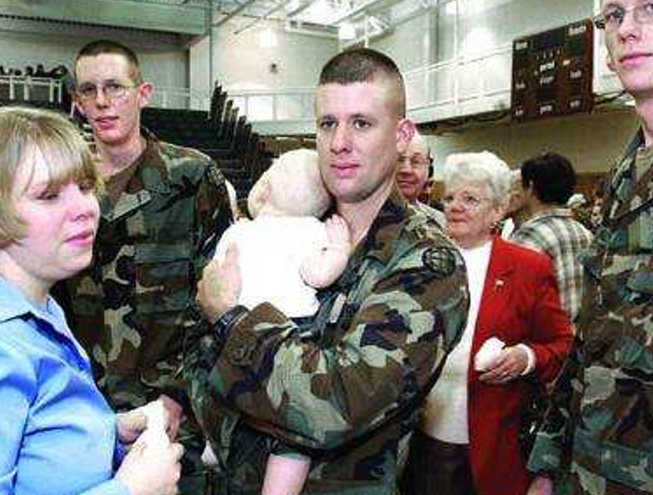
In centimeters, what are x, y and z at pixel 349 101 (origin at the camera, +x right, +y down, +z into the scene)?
(5, -32, 172)

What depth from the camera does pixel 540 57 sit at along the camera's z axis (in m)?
12.4

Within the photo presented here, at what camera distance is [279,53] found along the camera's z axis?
2165 centimetres

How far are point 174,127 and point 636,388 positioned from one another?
48.3 feet

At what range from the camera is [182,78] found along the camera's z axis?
21.1 m

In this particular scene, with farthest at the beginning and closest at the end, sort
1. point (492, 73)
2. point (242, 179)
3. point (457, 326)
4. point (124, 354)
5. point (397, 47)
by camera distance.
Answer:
1. point (397, 47)
2. point (492, 73)
3. point (242, 179)
4. point (124, 354)
5. point (457, 326)

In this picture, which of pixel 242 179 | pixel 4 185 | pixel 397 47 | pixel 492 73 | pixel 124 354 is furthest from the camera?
pixel 397 47

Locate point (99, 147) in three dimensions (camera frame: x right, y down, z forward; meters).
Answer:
(-0.79, -0.35, 2.74)

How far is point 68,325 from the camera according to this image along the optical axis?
2.57 metres

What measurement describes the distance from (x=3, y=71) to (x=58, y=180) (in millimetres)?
18771

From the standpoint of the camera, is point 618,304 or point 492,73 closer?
point 618,304

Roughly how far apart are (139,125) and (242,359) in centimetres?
153

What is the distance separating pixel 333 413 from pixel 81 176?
0.62 m

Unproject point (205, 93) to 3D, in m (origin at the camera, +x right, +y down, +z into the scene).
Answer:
(-3.17, -4.03, 20.50)

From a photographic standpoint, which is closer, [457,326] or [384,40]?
[457,326]

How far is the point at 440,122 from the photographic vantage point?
51.7ft

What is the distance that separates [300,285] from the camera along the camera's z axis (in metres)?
1.71

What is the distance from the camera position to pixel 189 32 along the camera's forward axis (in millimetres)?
19465

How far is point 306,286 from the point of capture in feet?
5.66

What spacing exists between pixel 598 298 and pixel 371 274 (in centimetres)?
55

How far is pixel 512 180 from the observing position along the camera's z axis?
343 cm

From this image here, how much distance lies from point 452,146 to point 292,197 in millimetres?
16095

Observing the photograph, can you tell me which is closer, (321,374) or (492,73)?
(321,374)
